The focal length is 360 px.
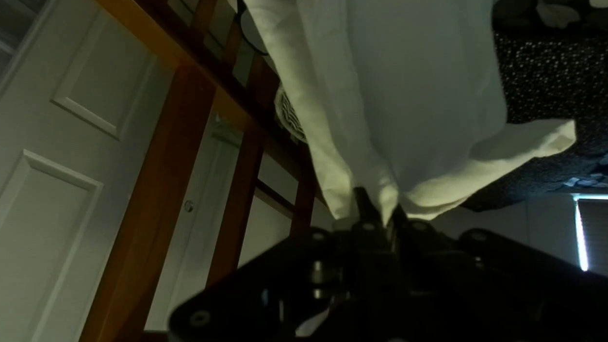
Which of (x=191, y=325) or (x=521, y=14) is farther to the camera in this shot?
(x=521, y=14)

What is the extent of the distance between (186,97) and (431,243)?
0.612 metres

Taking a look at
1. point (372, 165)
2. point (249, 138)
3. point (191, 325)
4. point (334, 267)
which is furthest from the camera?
point (249, 138)

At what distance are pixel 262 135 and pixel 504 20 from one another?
527 mm

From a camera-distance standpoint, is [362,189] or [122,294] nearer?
[362,189]

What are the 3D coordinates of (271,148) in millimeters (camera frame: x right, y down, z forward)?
(-83, -56, 892)

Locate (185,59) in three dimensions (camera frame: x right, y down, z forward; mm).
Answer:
(-208, -196, 626)

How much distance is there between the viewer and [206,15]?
66.7cm

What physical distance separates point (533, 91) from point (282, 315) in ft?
2.142

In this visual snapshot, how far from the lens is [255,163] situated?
2.837ft

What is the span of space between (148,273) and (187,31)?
1.377 feet

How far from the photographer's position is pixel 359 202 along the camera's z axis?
151 millimetres

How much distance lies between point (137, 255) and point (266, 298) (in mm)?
564

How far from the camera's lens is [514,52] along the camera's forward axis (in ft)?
1.851

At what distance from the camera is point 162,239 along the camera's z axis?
0.618m

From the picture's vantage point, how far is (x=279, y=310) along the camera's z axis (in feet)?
0.332

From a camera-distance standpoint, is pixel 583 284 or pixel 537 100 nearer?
pixel 583 284

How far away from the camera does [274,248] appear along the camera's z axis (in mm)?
113

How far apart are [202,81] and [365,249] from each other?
2.082ft

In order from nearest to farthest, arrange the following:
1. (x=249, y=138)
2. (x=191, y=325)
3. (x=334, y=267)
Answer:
(x=191, y=325), (x=334, y=267), (x=249, y=138)

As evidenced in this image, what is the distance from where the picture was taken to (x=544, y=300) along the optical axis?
10.1cm

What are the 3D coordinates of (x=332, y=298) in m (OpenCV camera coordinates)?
(0.010, 0.045, 0.127)

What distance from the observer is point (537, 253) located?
0.111 m
